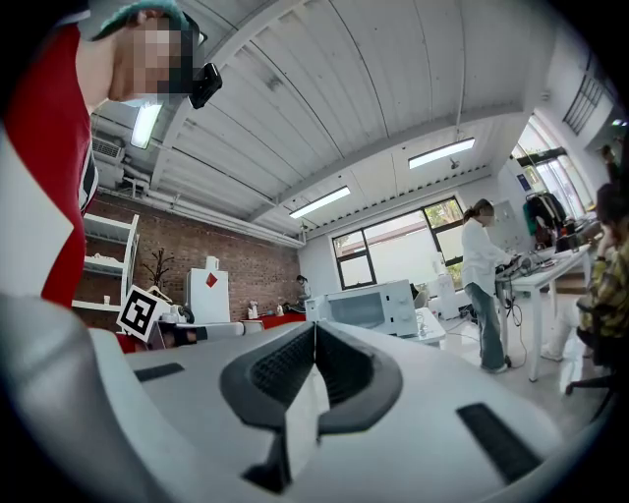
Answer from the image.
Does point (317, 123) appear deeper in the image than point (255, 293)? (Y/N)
N.
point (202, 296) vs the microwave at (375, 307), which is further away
Point (202, 296).
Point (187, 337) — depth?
Approximately 0.15 m.
